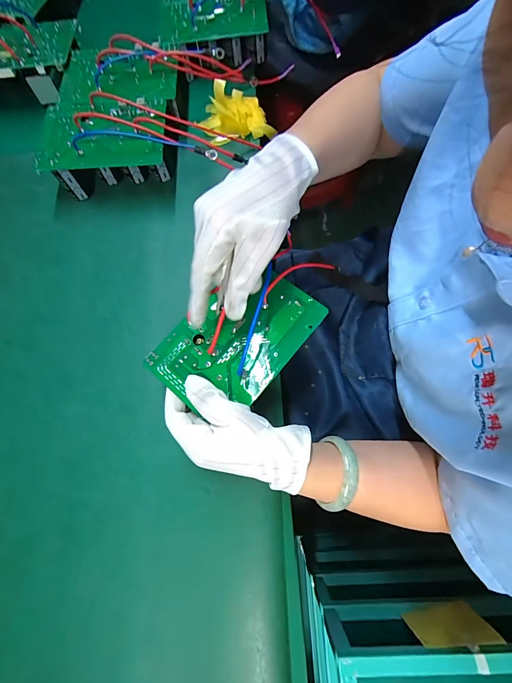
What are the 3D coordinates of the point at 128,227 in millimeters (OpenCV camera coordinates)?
(-173, -154, 431)

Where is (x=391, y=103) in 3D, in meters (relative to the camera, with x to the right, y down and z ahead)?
(0.136, -0.239, 0.321)

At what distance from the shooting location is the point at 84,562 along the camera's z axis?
316 millimetres

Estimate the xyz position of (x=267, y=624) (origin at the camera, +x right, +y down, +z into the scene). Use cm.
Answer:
(1.0, 25.8, 29.1)

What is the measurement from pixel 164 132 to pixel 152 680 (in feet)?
1.875

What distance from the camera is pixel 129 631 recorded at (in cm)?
29.7

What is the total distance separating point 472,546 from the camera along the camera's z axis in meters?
0.272

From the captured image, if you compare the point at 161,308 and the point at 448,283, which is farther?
the point at 161,308

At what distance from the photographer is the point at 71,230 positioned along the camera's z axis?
1.394ft

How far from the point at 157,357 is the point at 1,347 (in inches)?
8.41

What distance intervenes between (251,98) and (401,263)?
35.2 cm

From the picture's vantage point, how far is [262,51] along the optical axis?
0.502 meters

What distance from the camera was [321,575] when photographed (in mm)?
611

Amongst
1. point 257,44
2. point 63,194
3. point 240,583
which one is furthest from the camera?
point 257,44

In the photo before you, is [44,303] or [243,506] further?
[44,303]

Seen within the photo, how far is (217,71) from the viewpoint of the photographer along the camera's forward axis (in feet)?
1.482

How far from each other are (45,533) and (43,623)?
7.7cm

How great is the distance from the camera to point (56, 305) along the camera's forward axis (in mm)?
394

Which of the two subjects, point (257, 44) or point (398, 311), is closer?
point (398, 311)

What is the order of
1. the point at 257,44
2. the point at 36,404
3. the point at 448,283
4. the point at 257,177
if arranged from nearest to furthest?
the point at 257,177
the point at 448,283
the point at 36,404
the point at 257,44

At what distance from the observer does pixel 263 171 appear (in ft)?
0.806

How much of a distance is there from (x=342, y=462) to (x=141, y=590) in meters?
0.228

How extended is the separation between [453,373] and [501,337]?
2.01 inches
